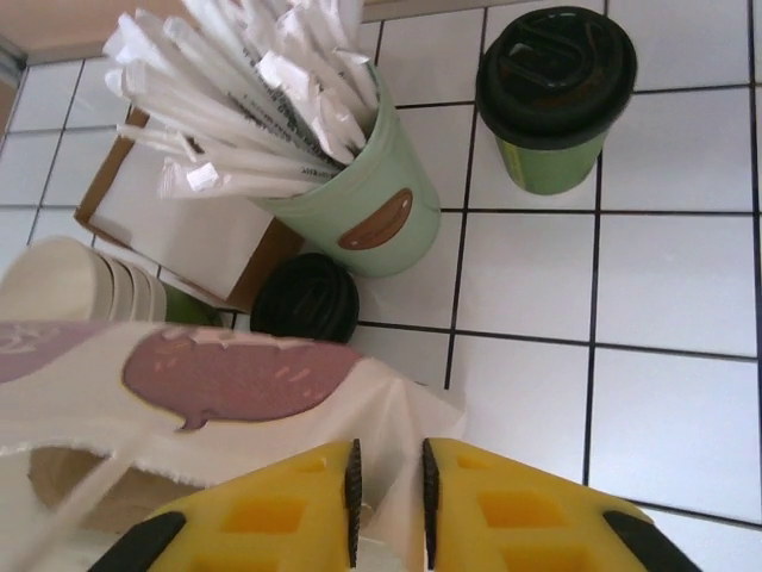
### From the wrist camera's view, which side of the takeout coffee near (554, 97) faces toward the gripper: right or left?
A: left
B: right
A

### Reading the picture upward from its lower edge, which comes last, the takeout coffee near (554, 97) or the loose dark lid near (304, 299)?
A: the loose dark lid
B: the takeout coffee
B

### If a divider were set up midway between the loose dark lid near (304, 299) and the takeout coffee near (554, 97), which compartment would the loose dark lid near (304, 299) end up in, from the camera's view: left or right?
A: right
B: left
B

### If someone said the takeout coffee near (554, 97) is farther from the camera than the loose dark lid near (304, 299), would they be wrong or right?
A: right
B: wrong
B

